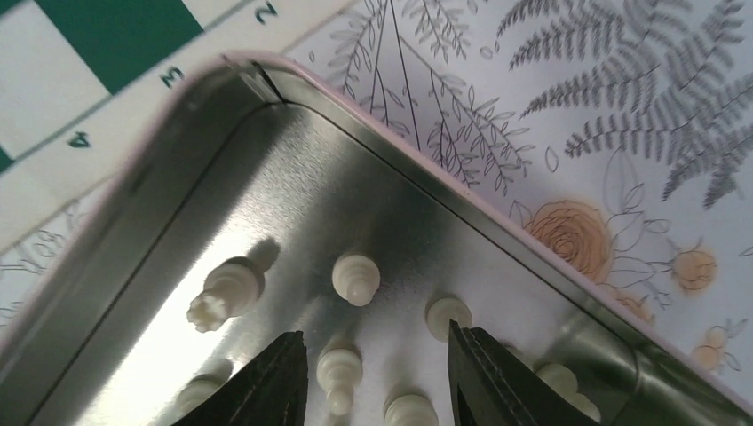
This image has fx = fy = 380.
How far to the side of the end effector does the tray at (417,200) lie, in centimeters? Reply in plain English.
Relative to the jaws, the side-to-side position of the tray at (417,200) is 1.1cm right.
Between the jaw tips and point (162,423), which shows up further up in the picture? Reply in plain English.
The jaw tips are further up in the picture.
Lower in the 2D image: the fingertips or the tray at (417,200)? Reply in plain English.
In the 2D image, the fingertips appear lower than the tray at (417,200).
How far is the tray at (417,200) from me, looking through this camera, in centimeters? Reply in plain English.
The estimated depth of the tray at (417,200) from the camera is 13.5cm.
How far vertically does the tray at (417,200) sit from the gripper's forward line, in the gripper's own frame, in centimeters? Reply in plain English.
For the arm to point straight at the tray at (417,200), its up/down shift in the gripper's own frame is 1.9cm up.
